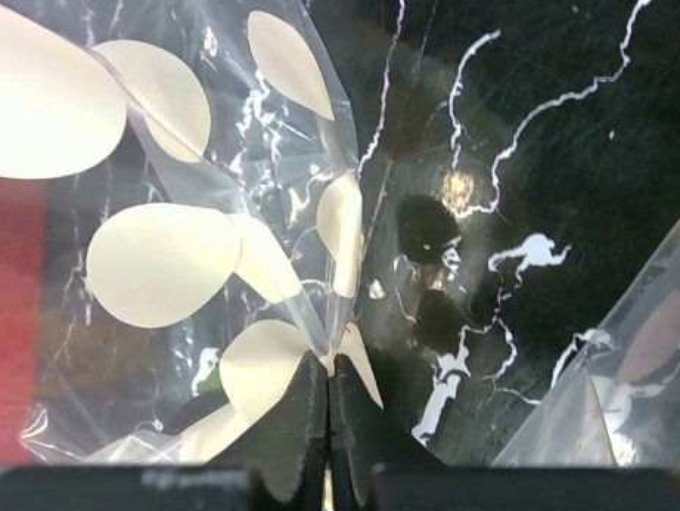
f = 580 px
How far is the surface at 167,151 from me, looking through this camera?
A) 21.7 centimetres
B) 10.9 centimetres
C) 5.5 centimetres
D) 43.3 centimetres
A
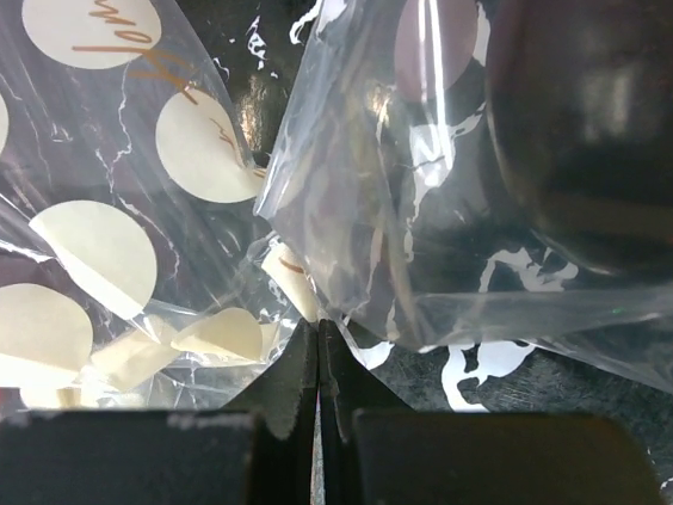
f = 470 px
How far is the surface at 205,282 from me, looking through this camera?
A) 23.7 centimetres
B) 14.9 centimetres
B
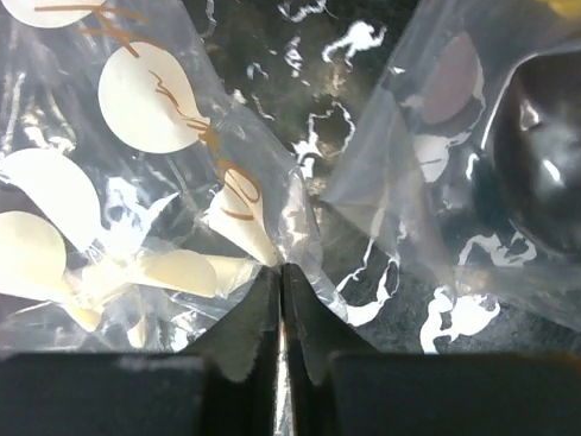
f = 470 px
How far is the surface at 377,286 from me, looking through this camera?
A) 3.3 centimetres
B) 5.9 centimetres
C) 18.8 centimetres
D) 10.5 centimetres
C
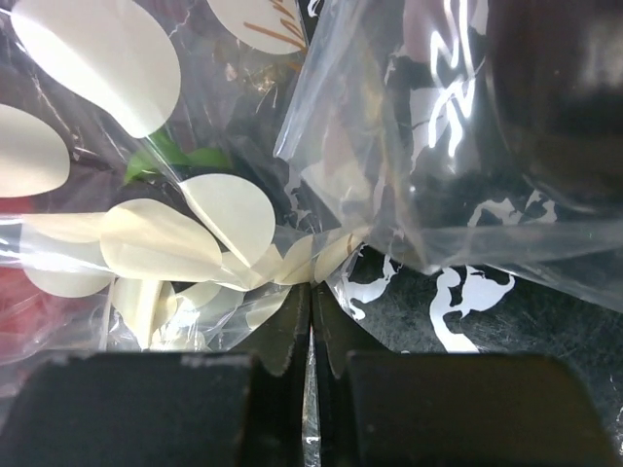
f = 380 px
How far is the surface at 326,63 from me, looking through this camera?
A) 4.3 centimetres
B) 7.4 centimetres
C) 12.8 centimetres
C
